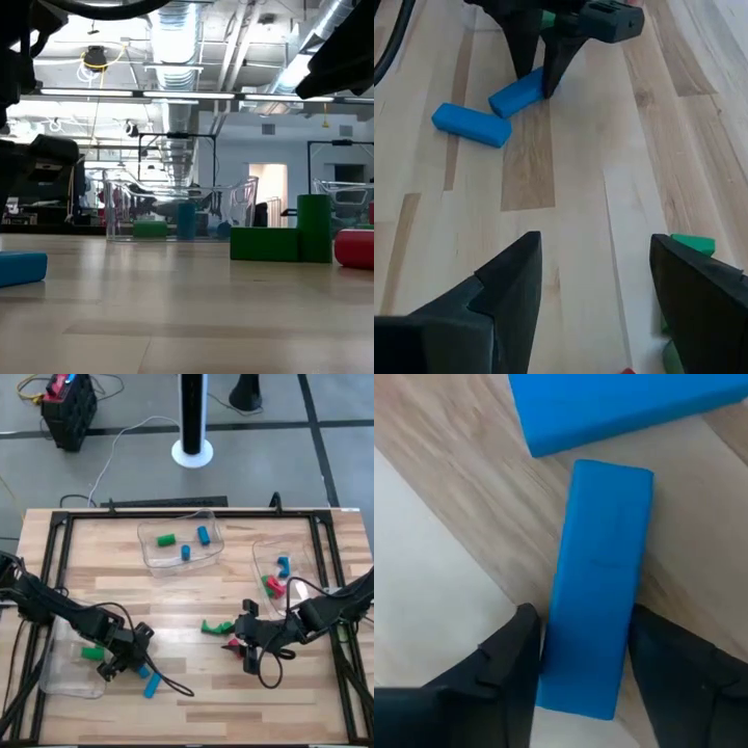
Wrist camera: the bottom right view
Input: How far back from the lens is the point at (619,449)? Tell me briefly.
Output: Maybe 4.5 inches.
Input: Can you estimate how far the blue bar at pixel (595,582) is from the point at (562,555)? Tell me briefly.
Output: Roughly 0.5 inches.
Input: For the blue bar at pixel (595,582) and the point at (708,705), how much farther from the camera is the first? Tell me briefly.
Output: The blue bar at pixel (595,582) sits 1.4 inches further back.
Input: Guess how far the point at (429,503) is from the lens. Tell me briefly.
Output: Somewhere near 4.5 inches.
Input: Along the viewing direction, how far away is the point at (617,598)? Tell me briefly.
Output: About 3.8 inches.
Input: Could you work out the distance between the point at (617,598) and the point at (641,448)? Tell me briefly.
Output: Best guess: 2.1 inches.
Input: Judge whether the point at (537,730) lies more than 3 inches away from the camera.
Output: Yes
